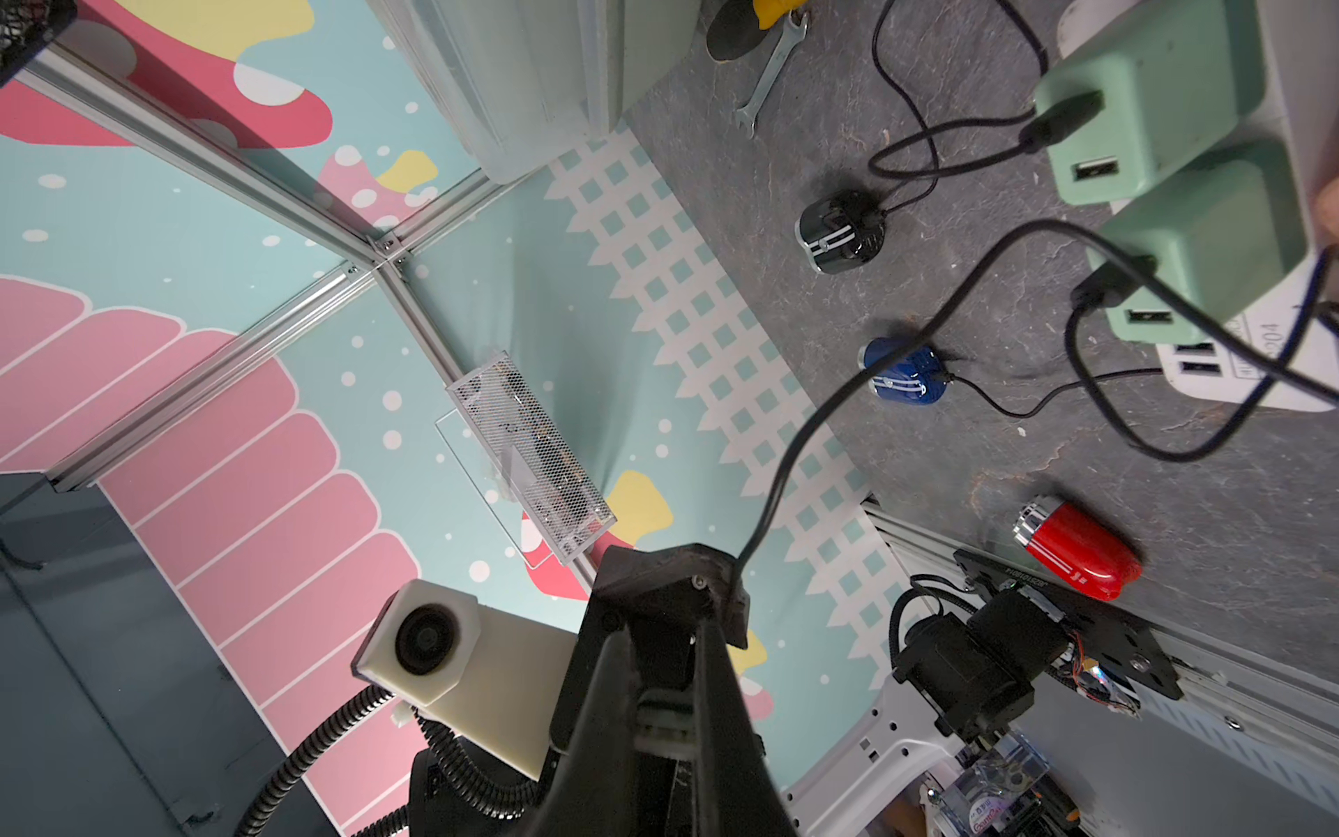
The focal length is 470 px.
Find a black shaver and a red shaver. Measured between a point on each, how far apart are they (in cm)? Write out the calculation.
Black shaver: pixel (840, 232), depth ≈ 34.7 cm
Red shaver: pixel (1072, 551), depth ≈ 33.2 cm
Offset across the image ≈ 26.8 cm
Depth offset = 34.7 - 33.2 = 1.5 cm
Straight-line distance = sqrt(offset across the image^2 + depth offset^2) = sqrt(26.8^2 + 1.5^2) = 26.8 cm
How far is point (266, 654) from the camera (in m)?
0.72
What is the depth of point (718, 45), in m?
0.34
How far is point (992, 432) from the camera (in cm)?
38.0
